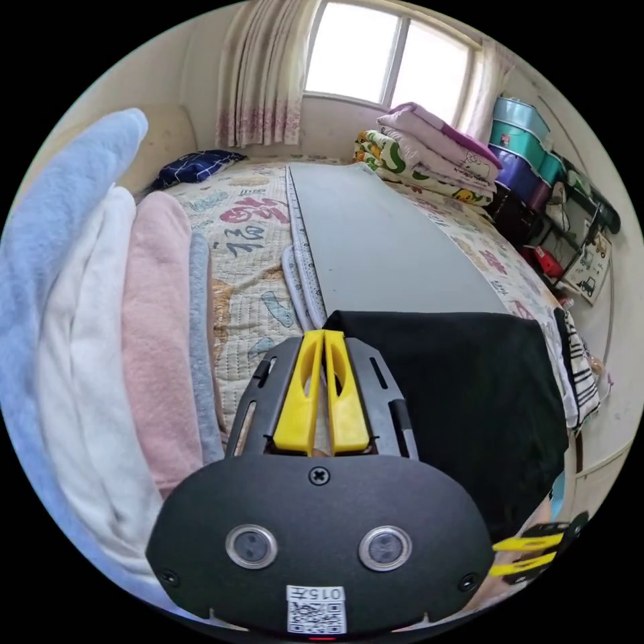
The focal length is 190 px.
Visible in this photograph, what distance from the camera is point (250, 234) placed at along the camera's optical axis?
0.369 m

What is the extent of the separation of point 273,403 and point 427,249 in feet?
1.597

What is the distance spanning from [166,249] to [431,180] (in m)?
1.303

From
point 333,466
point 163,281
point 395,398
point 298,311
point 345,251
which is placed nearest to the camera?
point 333,466

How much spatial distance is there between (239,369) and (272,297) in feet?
0.400

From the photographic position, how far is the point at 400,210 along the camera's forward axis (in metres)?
0.533

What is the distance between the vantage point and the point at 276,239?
1.220ft

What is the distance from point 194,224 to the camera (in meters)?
0.370

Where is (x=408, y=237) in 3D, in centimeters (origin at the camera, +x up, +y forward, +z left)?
(22.9, 41.8, -21.7)

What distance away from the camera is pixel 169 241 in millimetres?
139

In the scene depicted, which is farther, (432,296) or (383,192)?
(383,192)

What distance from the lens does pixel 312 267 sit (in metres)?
0.308

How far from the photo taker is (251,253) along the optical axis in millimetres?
341

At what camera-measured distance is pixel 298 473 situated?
4.5 cm

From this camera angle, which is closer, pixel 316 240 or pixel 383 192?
pixel 316 240

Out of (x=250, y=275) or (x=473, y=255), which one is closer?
(x=250, y=275)

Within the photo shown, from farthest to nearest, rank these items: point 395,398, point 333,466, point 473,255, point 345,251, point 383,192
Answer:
point 383,192 > point 473,255 > point 345,251 > point 395,398 > point 333,466

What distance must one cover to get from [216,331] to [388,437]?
0.836 feet

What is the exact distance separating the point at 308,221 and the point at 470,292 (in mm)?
400

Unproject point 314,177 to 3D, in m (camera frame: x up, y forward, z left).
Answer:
(0.645, 0.656, 0.040)

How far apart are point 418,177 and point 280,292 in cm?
114.0

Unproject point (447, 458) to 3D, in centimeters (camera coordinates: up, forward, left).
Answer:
(-15.3, 15.9, -14.5)

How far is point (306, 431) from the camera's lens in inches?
2.52
